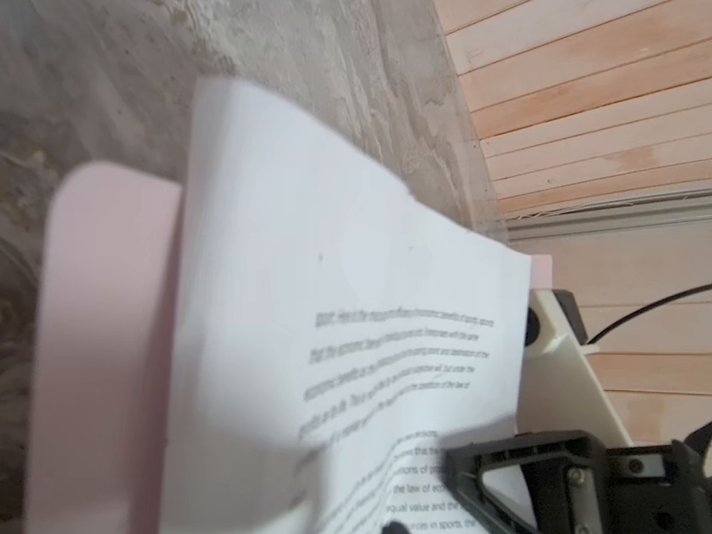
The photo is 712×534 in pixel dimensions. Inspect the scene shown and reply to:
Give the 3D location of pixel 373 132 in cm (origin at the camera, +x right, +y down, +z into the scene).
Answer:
(0.7, -6.5, 25.3)

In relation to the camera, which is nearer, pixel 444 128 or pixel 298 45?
pixel 298 45

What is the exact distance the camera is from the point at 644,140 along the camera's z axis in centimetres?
71.2

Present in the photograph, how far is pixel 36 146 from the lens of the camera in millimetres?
77

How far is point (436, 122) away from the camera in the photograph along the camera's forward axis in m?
0.39

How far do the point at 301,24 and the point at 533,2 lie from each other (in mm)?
377

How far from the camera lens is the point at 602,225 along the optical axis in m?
0.88

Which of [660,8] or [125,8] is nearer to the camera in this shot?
[125,8]

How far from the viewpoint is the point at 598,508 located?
21.5 cm

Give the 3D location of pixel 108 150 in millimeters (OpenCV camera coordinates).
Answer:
(-53, -23, 92)

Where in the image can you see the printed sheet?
(328, 289)

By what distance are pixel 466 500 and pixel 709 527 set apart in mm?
98

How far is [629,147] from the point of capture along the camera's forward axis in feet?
2.38

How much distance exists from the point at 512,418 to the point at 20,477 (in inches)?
8.43

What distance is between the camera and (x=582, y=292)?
87.9 centimetres

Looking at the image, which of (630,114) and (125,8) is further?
(630,114)

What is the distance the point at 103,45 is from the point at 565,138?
69.2 centimetres

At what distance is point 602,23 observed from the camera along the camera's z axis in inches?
20.34
